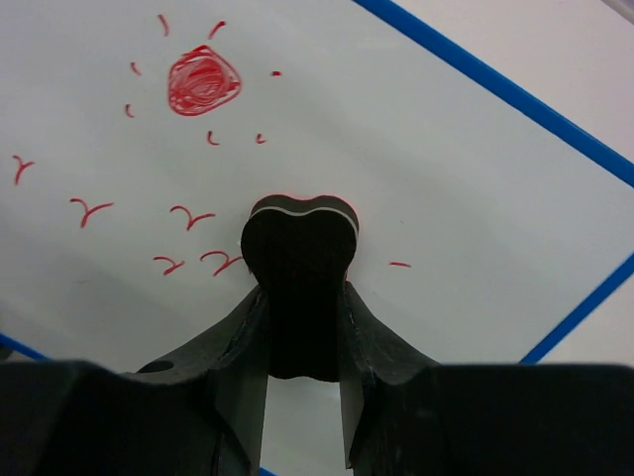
The scene depth at point (329,285) is 0.14 m.
The estimated depth of point (440,417) from the camera is 0.03 m.
The estimated depth of point (559,110) from the camera is 0.13 m.
Between point (443,271) and point (293,36), the one more in the foreground is point (293,36).
Measured in 3D, the distance from point (592,138) to point (440,417) is 0.14 m.
From the look of it, point (592,138) is 0.14 m from the camera.
